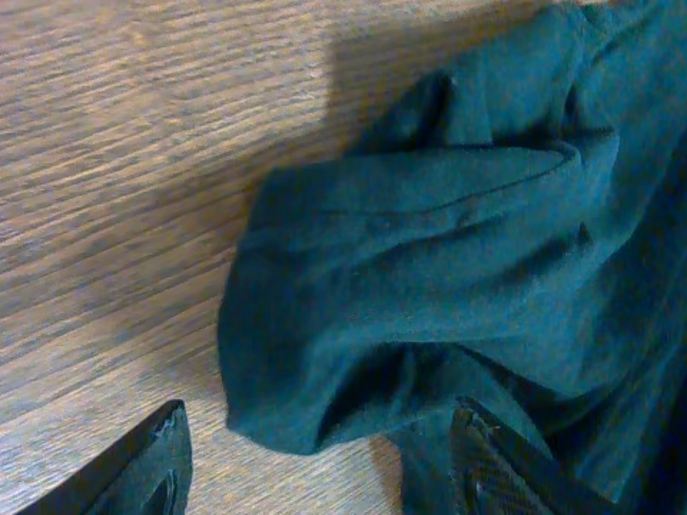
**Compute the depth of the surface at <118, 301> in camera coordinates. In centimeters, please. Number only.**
12.7

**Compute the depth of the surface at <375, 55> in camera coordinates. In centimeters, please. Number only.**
15.1

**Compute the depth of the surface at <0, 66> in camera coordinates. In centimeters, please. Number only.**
11.0

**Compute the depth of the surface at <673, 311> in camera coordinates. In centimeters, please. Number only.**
21.9

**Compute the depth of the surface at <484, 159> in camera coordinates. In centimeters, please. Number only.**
13.3

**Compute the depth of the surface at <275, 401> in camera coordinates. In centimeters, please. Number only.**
11.3

